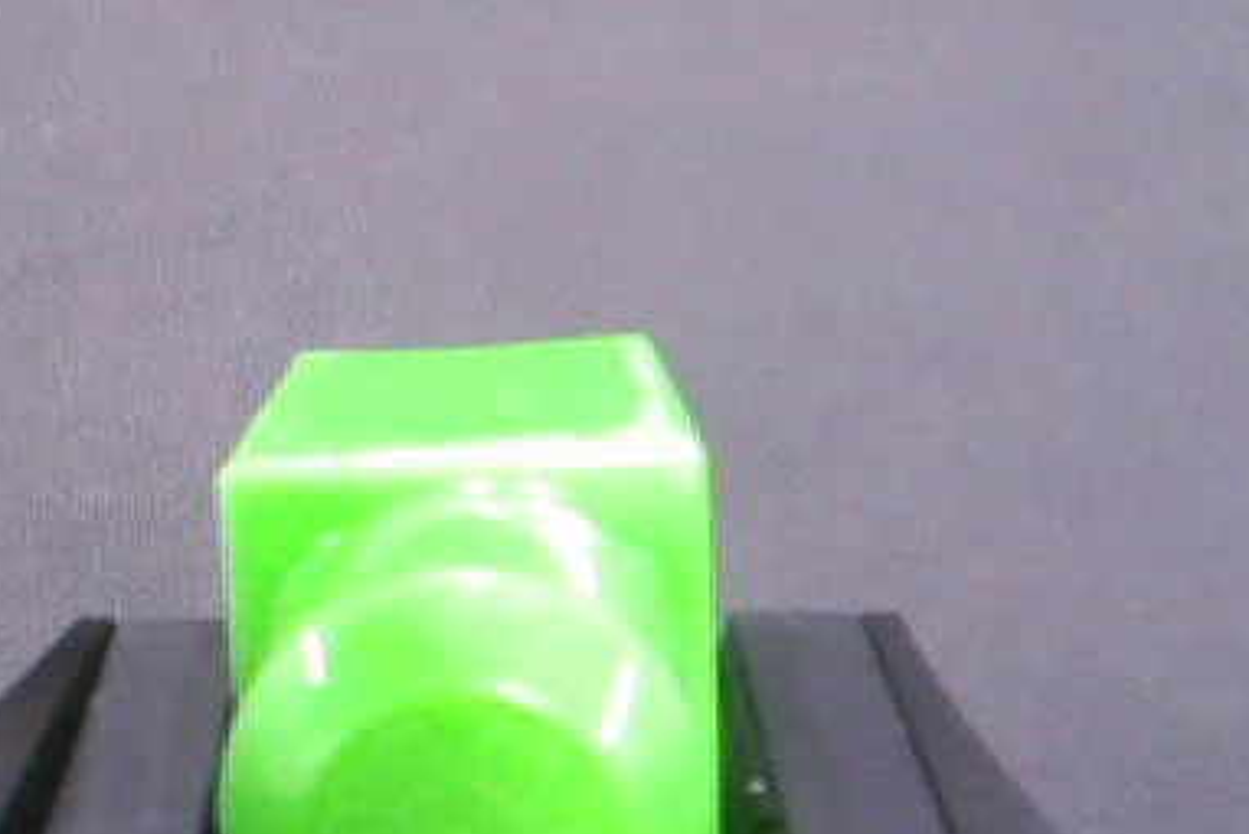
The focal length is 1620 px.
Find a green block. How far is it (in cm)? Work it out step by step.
Position in the image: (469, 502)
Edges: (230, 727), (720, 727)
Size in pixels = 720 − 230 = 490 px
True size ≈ 2.9 cm
Depth = focal length × true size / size in pixels = 1620 × 2.9 / 490 = 9.6 cm
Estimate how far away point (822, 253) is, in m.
0.553
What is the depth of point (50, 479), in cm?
50.2
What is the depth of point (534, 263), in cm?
55.4
